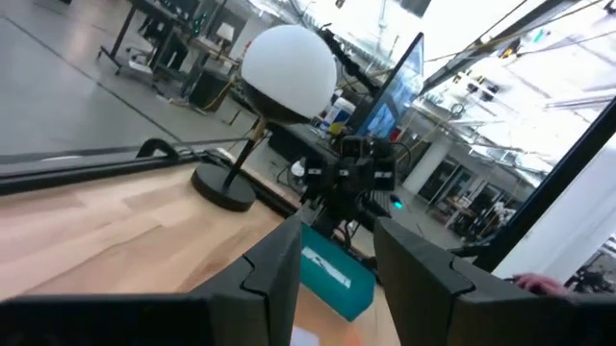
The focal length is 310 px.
Estimate depth: point (95, 235). Round it.
0.4 m

Let me know the depth of point (397, 26). Round it.
4.4 m

Find the depth of point (486, 92). Round it.
4.5 m

Tell me how far into the scene point (450, 202) sits, measured from the camera. Round it.
4.6 m

